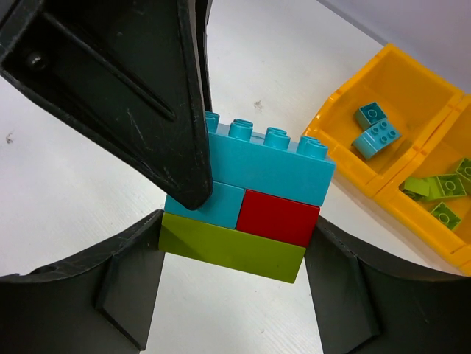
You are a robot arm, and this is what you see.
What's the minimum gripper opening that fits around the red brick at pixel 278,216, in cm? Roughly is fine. 2 centimetres
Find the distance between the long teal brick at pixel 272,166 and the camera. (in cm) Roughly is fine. 12 centimetres
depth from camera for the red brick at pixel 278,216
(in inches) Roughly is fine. 5 inches
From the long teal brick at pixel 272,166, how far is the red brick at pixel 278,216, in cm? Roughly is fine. 2 centimetres
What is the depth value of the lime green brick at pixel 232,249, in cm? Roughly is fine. 13 centimetres
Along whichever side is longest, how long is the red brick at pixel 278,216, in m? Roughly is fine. 0.03 metres
